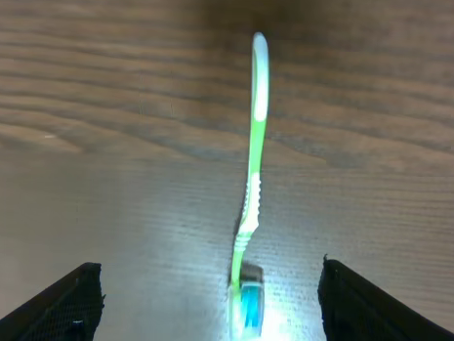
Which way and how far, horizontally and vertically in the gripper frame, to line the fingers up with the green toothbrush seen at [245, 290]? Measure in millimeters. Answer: Right 28 mm, down 91 mm.
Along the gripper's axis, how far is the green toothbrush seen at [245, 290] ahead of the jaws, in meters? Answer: 0.078 m.
